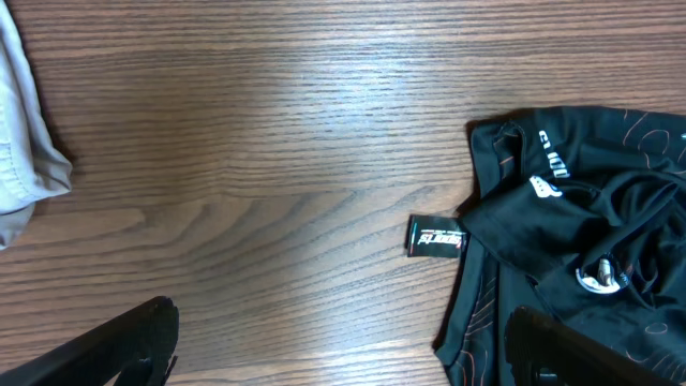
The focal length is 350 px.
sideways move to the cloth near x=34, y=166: Left 0.154 m
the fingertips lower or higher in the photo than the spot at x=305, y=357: Higher
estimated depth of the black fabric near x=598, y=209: 0.224 m
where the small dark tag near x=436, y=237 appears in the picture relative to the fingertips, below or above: Above
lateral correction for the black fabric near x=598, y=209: Right
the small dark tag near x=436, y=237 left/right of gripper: Right
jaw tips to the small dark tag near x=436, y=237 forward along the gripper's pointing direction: 0.137 m
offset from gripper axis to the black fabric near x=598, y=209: Right 0.166 m, down 0.035 m
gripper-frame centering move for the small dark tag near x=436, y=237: Right 0.066 m, down 0.063 m
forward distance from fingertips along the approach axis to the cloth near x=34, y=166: 0.089 m
